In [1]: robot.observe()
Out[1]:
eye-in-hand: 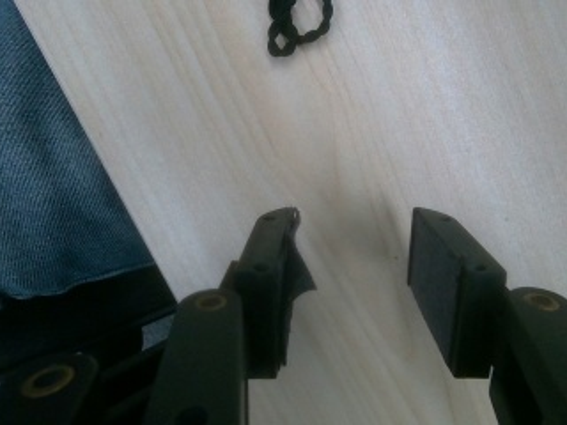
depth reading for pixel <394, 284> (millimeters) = 123
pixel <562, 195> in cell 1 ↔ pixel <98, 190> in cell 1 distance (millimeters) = 173
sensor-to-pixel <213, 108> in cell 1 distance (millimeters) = 120
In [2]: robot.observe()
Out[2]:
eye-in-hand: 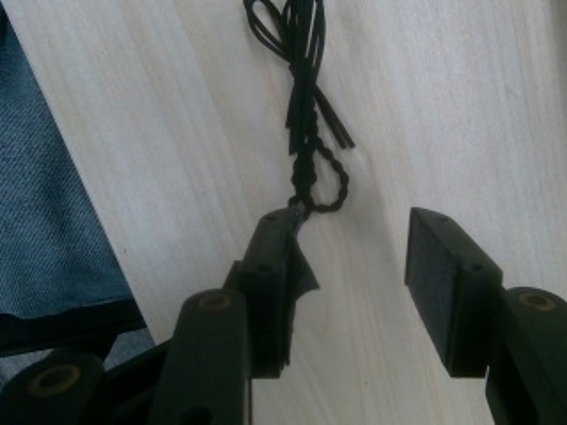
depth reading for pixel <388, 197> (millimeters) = 127
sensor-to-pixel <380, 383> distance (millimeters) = 150
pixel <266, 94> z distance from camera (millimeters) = 121
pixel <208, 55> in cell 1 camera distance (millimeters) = 117
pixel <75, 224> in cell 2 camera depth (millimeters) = 172
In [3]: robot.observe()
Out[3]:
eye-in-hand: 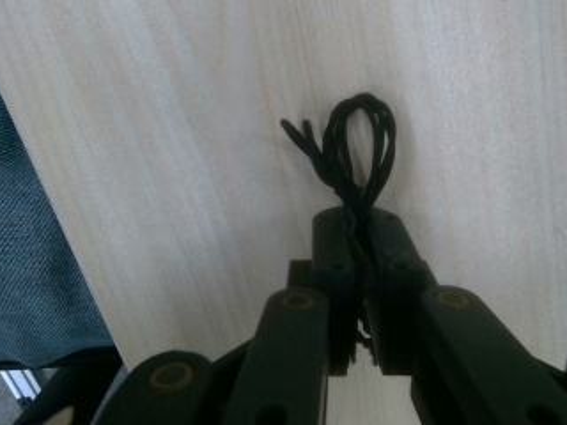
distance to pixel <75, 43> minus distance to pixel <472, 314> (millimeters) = 40
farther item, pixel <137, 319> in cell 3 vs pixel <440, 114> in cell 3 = pixel <137, 319> in cell 3
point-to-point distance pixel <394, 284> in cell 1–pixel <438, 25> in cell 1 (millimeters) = 80
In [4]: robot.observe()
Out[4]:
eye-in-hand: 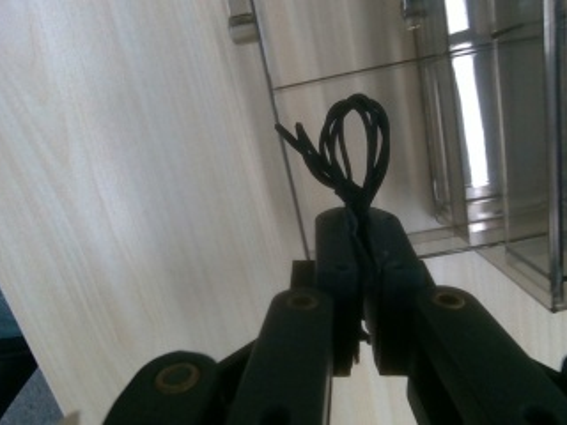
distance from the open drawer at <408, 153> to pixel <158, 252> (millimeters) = 144
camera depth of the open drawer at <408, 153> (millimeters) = 195
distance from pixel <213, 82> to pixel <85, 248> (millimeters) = 114
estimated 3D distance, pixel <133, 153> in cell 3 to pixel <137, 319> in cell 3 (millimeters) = 55
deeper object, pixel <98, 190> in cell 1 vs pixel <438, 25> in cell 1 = pixel <98, 190> in cell 1
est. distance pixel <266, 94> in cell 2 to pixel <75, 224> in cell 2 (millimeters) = 106
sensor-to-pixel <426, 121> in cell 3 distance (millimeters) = 95
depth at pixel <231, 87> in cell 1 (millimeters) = 118
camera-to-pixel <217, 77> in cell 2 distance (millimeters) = 121
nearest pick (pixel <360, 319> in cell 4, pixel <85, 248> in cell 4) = pixel <360, 319> in cell 4
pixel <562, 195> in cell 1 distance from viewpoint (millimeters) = 113
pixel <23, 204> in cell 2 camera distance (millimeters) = 159
